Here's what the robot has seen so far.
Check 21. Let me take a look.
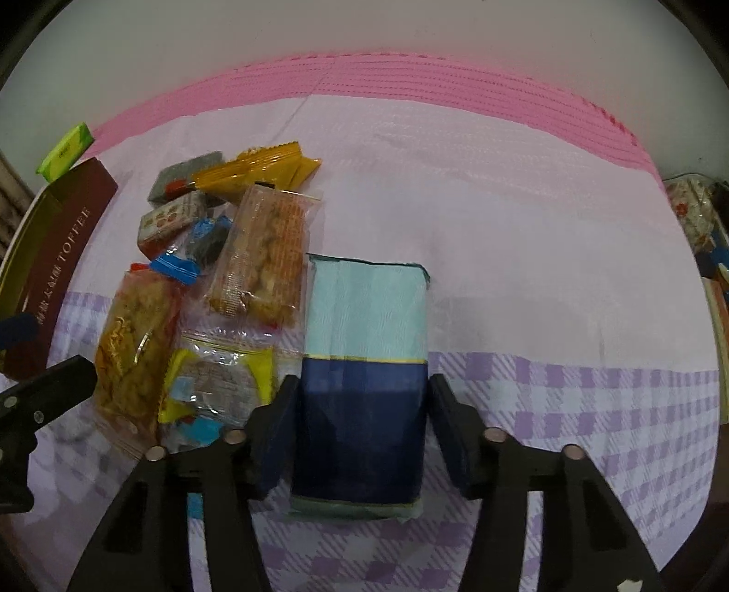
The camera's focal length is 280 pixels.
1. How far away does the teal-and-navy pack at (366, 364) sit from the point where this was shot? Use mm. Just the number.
108
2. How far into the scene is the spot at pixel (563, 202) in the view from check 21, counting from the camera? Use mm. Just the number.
175
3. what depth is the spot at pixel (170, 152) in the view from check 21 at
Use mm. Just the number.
221
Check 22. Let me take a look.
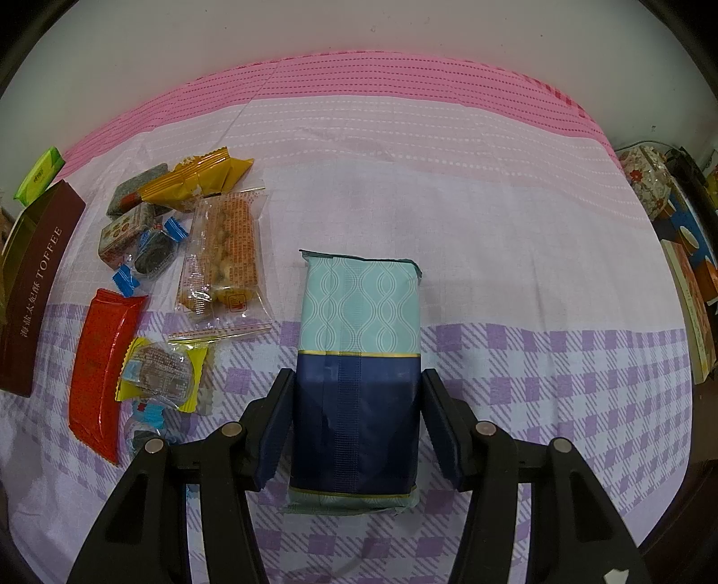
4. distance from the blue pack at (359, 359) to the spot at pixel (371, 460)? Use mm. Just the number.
41
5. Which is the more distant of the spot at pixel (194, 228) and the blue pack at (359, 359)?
spot at pixel (194, 228)
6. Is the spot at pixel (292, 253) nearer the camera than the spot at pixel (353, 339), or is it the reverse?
spot at pixel (353, 339)
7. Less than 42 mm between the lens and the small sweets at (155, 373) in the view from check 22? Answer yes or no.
No
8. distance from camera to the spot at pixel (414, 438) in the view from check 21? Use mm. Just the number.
97
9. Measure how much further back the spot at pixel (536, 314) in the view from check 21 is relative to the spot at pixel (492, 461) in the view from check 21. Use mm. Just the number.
69
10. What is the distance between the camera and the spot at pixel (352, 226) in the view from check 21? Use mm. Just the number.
162
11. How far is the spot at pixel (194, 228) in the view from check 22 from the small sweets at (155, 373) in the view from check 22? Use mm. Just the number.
83
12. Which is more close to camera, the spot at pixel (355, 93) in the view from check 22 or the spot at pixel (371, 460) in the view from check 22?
spot at pixel (371, 460) in the view from check 22
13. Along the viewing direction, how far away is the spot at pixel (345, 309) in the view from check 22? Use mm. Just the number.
119
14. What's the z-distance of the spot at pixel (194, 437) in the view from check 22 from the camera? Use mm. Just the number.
111
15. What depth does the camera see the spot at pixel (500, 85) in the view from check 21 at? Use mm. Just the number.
258
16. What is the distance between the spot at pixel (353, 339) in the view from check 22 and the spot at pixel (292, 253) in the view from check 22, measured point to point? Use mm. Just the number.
67
